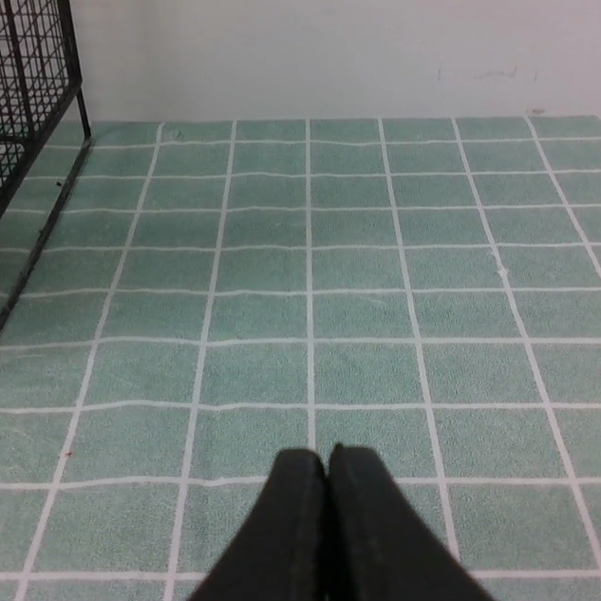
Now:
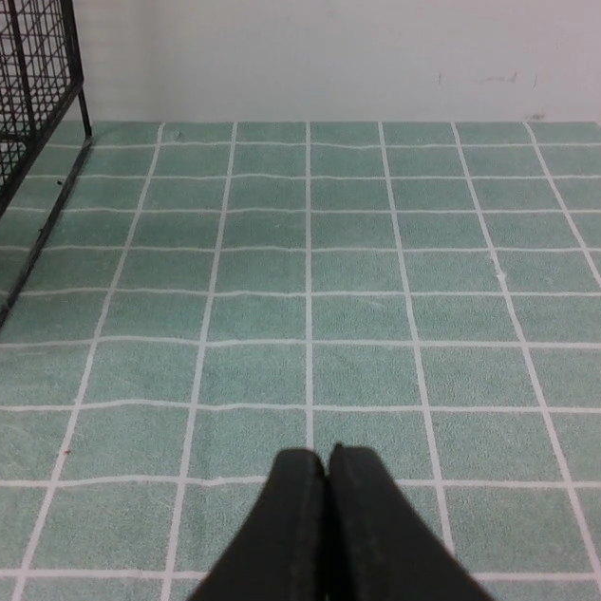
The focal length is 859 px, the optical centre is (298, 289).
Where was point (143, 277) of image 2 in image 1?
[144, 278]
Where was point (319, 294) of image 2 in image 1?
[320, 293]
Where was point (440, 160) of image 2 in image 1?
[440, 156]
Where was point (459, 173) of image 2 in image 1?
[459, 169]
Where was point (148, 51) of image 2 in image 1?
[146, 51]
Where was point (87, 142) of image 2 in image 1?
[86, 143]
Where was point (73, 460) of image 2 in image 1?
[75, 461]
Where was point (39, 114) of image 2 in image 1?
[37, 115]
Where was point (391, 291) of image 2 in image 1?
[392, 288]
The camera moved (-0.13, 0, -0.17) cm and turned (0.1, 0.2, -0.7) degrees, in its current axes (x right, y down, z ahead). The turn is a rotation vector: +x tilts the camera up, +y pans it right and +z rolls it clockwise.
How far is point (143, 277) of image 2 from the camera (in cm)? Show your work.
Same point in image 1: (144, 278)
Lens distortion: small
With the camera's turn undone = (144, 278) rotated by (-0.1, -0.2, 0.7) degrees = (141, 278)
Parallax in x = 141 - 143 = -2 px, too small to triangulate
Depth by eye ≈ 44.4 cm
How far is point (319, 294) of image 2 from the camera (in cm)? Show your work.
Same point in image 1: (320, 293)
Lens distortion: small
With the camera's turn undone = (320, 293) rotated by (-0.1, -0.2, 0.7) degrees = (317, 295)
Parallax in x = 317 - 319 = -2 px, too small to triangulate
Depth by eye ≈ 42.9 cm
